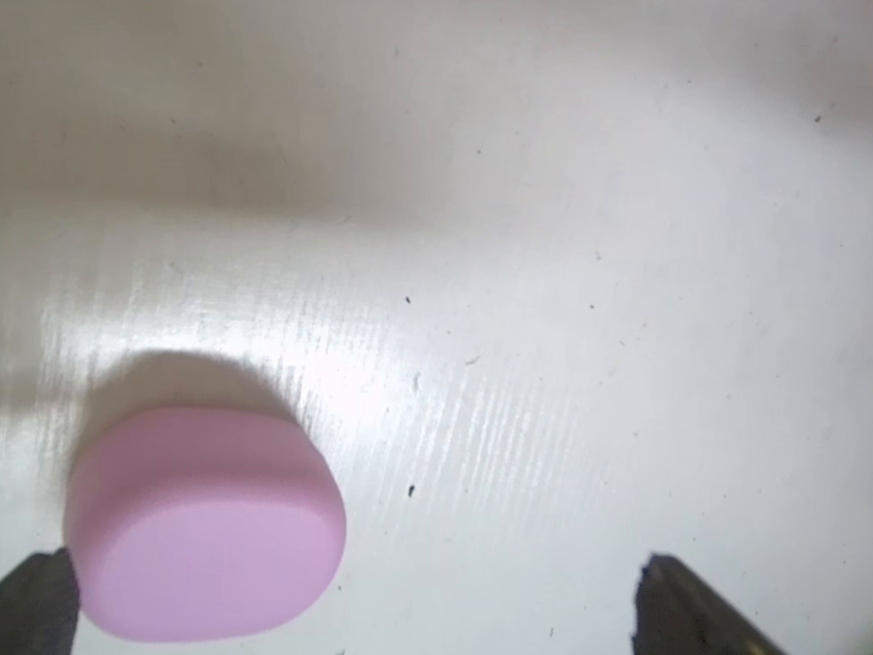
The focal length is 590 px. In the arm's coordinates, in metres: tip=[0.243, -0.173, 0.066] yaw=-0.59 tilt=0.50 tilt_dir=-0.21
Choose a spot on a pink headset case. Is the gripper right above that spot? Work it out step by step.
Pink headset case: at (205, 540)
Spot straight below the gripper: (287, 475)
Error right in the image ~ -0.017 m
Error up in the image ~ -0.007 m
Image right, in the arm's axes = (cos(yaw), sin(yaw)) = (cos(-0.59), sin(-0.59)) = (0.831, -0.556)
Image up, in the arm's axes = (-sin(yaw), cos(yaw)) = (0.556, 0.831)
Move = error right * image right + error up * image up = -0.017 * (0.831, -0.556) + (-0.007) * (0.556, 0.831) = (-0.018, 0.004) m
Goal = tip + move = (0.243, -0.173) + (-0.018, 0.004) = (0.225, -0.169) m
Length of the move = sqrt((-0.018)**2 + 0.004**2) = 0.018 m
Lined up (within 0.02 m)? 0.018 < 0.02, so yes
